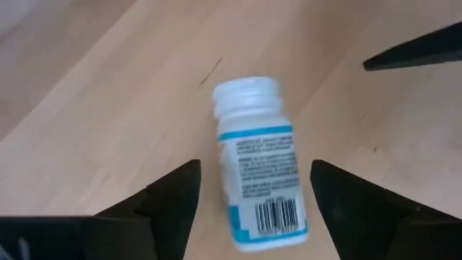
Depth to the white medicine bottle at (260, 173), please. Answer: Its depth is about 11.0 centimeters.
Estimate the left/right move needed to align the gripper with the white medicine bottle at (260, 173). Answer: It comes to 0.3 centimeters right.
